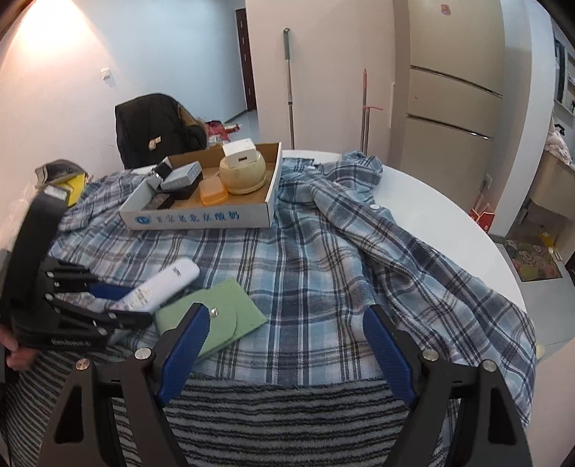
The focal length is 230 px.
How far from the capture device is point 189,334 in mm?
86

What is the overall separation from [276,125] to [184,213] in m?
1.497

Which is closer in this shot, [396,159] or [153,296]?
[153,296]

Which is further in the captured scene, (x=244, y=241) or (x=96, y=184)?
(x=96, y=184)

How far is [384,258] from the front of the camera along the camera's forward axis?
0.711 ft

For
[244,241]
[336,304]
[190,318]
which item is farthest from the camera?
[244,241]

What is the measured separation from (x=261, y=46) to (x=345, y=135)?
2.881ft

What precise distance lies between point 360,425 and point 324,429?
0.022m

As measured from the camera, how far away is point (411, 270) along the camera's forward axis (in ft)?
0.653

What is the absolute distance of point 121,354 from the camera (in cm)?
15.4

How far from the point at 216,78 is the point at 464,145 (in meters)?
3.417

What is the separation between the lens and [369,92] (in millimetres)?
1259

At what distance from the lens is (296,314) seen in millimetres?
206

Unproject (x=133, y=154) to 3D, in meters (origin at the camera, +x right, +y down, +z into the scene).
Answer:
(-1.058, -0.563, 1.287)

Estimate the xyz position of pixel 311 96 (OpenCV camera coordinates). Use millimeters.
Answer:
(167, -931, 1374)

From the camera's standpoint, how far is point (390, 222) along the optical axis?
0.247m

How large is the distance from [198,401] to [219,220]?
0.704ft

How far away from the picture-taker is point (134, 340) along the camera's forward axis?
178mm

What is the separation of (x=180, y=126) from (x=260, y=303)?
59.10 inches

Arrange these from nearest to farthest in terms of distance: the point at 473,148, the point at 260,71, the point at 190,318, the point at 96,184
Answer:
the point at 190,318, the point at 96,184, the point at 473,148, the point at 260,71

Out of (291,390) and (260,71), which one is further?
(260,71)

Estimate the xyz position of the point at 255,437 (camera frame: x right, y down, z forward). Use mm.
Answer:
(-19, 125, 101)

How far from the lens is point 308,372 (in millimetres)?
164
